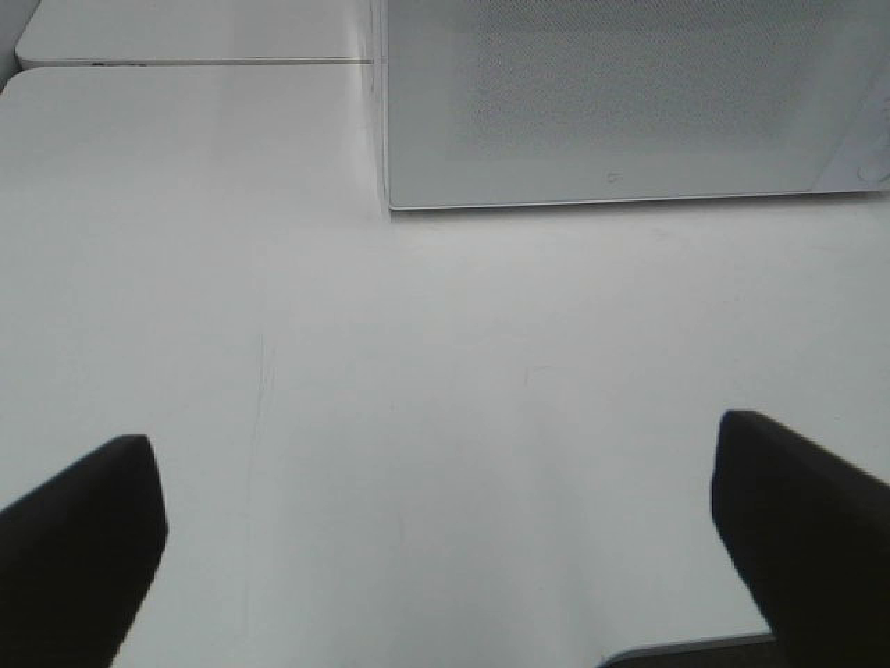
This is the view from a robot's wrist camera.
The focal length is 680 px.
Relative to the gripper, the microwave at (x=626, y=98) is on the right.
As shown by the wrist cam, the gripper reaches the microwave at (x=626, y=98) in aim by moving up.
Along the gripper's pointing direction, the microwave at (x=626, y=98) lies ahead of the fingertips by 15 inches.
